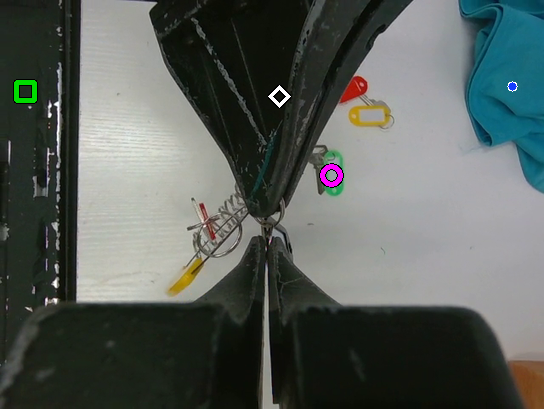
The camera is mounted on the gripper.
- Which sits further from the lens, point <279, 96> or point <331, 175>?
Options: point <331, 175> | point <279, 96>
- point <331, 175>
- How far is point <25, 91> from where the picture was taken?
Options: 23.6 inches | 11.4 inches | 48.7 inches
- 11.4 inches
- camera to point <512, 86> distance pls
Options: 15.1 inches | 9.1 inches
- 15.1 inches
